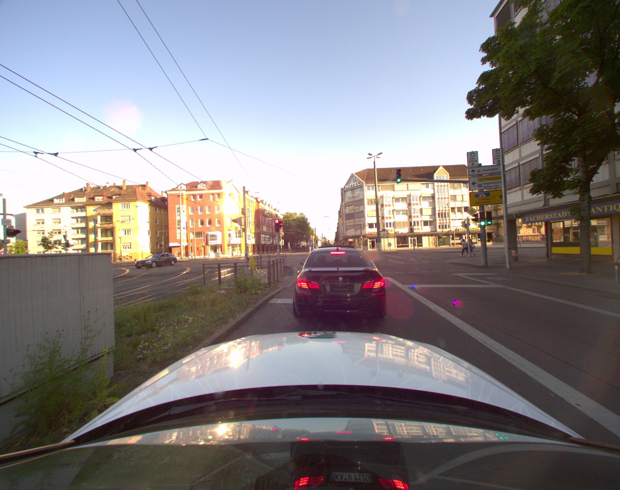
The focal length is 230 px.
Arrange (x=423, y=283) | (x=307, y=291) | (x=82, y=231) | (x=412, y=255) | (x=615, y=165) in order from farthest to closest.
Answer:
(x=82, y=231), (x=412, y=255), (x=615, y=165), (x=423, y=283), (x=307, y=291)

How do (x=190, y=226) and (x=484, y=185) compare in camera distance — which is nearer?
(x=484, y=185)

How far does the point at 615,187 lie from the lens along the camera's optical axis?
1129 cm

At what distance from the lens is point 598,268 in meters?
9.72

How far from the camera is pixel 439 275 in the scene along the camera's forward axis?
34.4 ft

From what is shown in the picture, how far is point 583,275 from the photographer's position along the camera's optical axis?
8.52 metres

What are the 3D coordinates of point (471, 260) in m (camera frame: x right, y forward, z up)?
(11.05, 16.33, -1.19)

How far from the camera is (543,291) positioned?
22.0 ft

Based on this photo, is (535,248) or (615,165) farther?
(535,248)

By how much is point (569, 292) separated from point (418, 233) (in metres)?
52.5

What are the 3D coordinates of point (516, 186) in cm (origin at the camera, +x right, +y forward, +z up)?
(1532, 1762, 428)

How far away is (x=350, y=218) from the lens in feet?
198

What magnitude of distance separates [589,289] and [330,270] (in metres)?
8.42

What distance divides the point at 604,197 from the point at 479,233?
53.9m

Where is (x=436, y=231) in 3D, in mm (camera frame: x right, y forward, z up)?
(29250, 55697, 2808)

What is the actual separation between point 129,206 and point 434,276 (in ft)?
229

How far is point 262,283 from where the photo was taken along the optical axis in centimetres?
853

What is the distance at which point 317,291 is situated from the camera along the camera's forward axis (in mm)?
4027

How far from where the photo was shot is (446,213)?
190 feet

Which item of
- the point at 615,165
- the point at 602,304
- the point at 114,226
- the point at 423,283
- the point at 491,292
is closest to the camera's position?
the point at 602,304

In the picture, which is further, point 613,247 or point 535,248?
point 535,248

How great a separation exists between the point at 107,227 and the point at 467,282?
7478 cm

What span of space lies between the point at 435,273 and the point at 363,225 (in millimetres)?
46538
